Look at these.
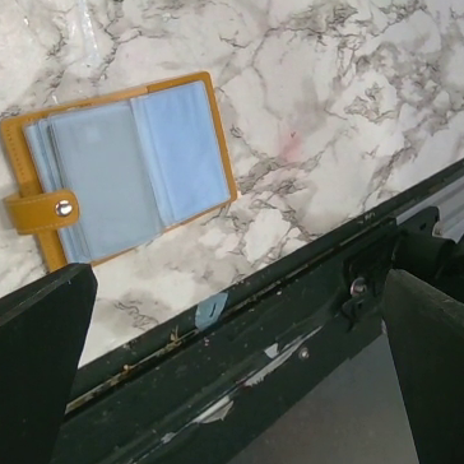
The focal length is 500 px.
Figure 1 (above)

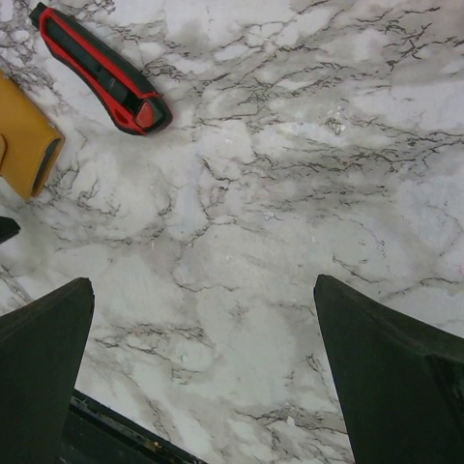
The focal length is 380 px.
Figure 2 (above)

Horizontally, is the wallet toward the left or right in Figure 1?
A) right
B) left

B) left

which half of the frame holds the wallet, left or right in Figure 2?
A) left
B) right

A) left

